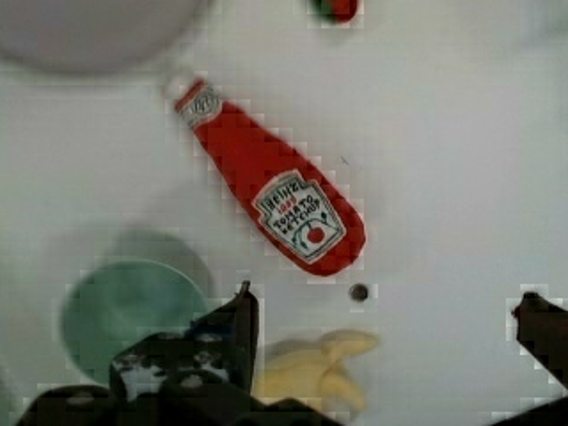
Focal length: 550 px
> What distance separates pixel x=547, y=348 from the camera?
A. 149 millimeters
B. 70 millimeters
A
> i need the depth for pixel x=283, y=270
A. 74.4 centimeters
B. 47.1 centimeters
B
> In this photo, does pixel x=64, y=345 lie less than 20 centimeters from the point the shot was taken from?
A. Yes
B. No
B
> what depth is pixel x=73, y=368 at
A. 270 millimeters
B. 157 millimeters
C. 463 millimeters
C
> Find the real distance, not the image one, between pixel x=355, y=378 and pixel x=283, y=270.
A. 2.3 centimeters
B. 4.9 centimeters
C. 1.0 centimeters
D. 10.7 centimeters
D
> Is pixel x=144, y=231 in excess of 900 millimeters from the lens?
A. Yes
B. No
B
